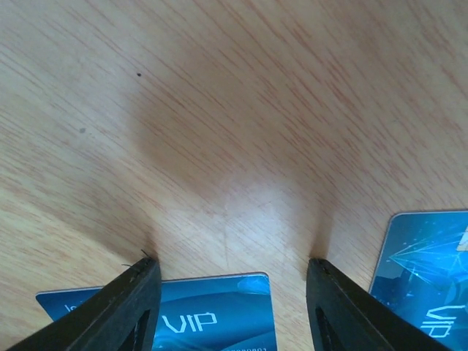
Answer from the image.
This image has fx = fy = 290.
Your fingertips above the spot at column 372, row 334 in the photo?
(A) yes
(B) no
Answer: (A)
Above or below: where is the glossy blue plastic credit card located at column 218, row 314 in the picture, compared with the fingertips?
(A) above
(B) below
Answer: (B)
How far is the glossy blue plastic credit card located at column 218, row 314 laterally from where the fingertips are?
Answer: 0.6 centimeters left
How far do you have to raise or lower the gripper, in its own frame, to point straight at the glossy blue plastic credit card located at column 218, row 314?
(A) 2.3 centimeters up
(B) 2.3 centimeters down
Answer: (B)
